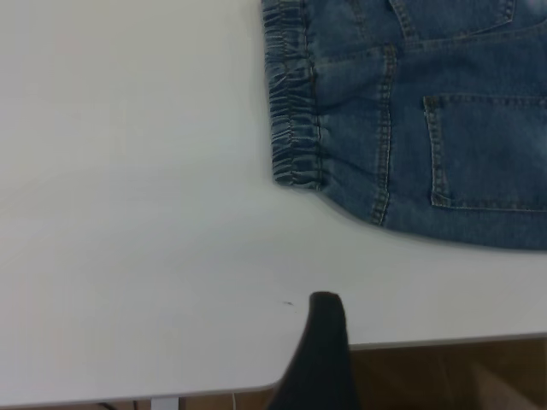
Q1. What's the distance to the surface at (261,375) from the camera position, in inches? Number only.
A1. 12.9

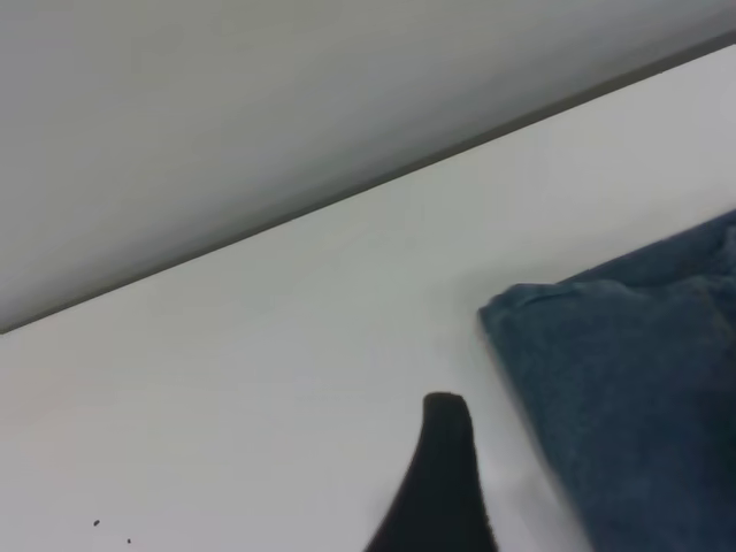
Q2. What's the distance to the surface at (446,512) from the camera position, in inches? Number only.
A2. 3.5

